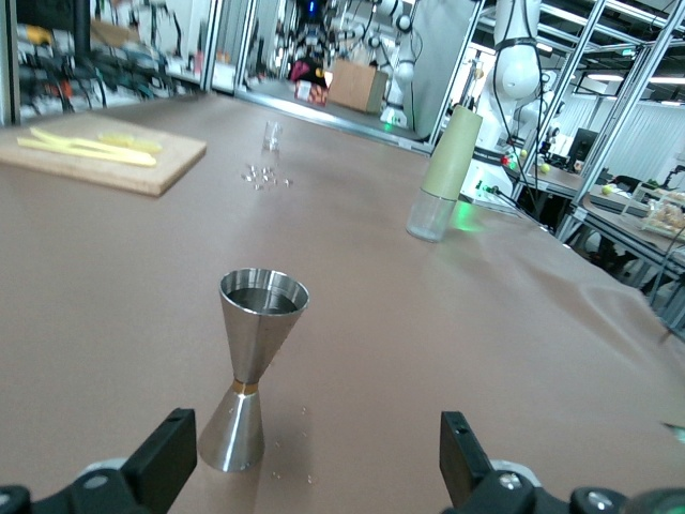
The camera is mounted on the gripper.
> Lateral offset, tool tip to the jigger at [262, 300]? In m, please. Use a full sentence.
The side-to-side move that centers the gripper on the jigger at [262, 300] is 0.036 m to the left.
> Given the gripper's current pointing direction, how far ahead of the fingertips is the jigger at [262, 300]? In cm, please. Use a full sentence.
The fingertips would come level with the jigger at [262, 300] after a forward move of 6.9 cm.
